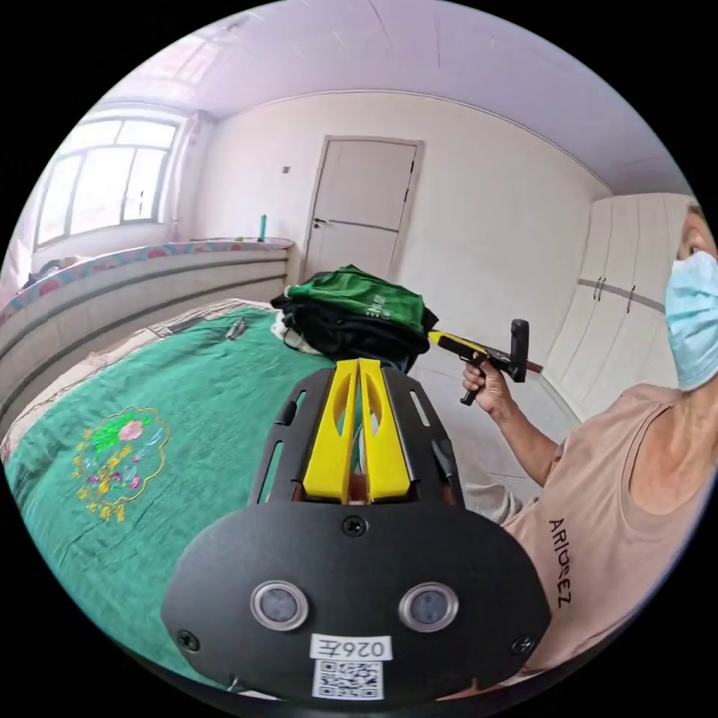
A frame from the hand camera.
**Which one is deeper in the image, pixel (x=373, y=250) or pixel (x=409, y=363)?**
Pixel (x=373, y=250)

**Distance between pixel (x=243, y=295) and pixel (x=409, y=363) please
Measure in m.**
2.22 m

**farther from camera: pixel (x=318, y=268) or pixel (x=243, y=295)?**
Pixel (x=318, y=268)

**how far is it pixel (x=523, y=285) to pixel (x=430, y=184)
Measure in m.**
1.66 m

